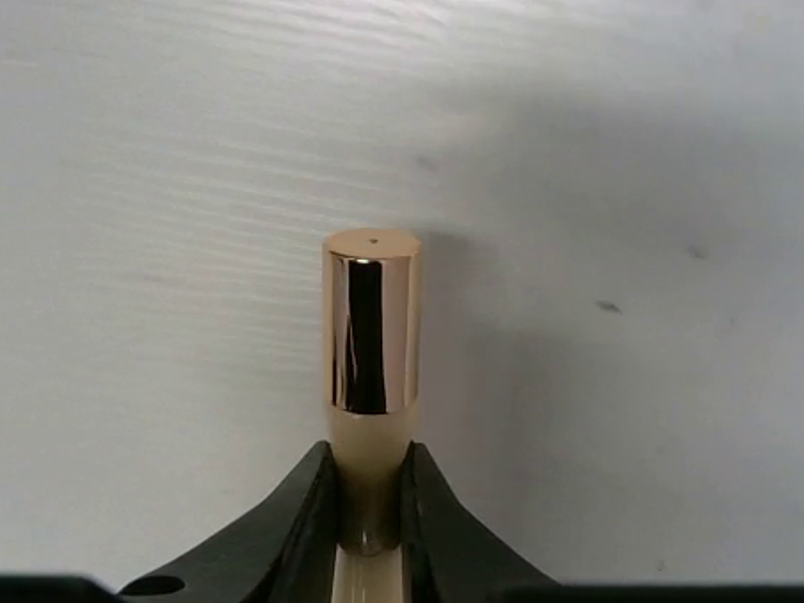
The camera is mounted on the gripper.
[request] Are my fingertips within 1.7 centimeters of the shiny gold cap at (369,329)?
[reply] No.
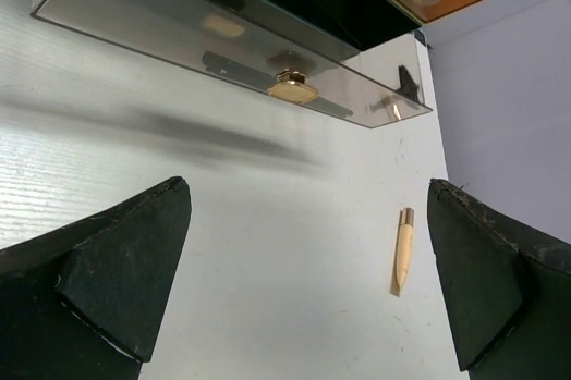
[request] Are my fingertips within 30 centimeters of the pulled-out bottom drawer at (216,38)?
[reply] Yes.
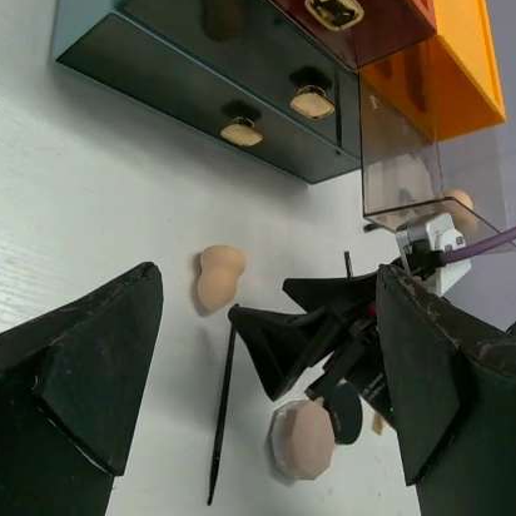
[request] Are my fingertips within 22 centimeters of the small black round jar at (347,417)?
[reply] No.
